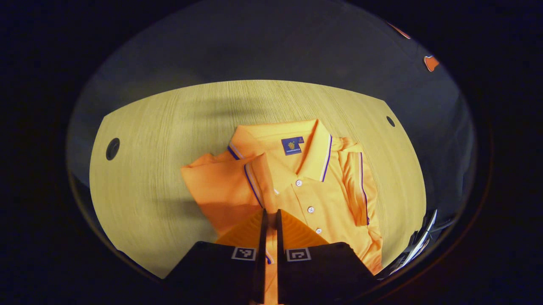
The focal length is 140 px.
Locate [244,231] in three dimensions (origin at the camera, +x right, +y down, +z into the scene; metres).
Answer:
(-0.022, 0.070, 0.093)

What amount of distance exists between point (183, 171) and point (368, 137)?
390 mm

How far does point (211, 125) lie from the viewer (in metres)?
0.21

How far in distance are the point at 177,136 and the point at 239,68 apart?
19.3 centimetres

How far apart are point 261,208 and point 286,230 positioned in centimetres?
6.1

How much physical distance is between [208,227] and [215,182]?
0.245ft

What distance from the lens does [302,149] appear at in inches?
8.47

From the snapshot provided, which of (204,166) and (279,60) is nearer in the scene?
(204,166)

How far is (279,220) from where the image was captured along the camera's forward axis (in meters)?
0.12

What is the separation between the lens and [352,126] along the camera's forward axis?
27.9 cm

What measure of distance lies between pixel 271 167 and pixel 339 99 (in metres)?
0.30

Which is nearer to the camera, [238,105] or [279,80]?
[238,105]

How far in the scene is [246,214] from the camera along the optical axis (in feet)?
0.48

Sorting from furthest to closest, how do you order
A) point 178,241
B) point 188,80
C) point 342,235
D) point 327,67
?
point 327,67
point 188,80
point 342,235
point 178,241

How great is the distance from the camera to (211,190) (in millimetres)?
150

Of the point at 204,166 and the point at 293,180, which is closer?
the point at 204,166

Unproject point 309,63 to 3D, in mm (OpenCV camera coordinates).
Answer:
(87, -235, 230)

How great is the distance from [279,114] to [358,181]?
0.20m

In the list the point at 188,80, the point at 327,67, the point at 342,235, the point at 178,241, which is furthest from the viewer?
the point at 327,67

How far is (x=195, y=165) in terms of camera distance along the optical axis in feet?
0.55

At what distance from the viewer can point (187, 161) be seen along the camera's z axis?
17.7cm

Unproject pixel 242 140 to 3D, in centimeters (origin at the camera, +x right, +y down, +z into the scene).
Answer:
(-4.2, -2.5, 19.6)

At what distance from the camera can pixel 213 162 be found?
17.3 cm
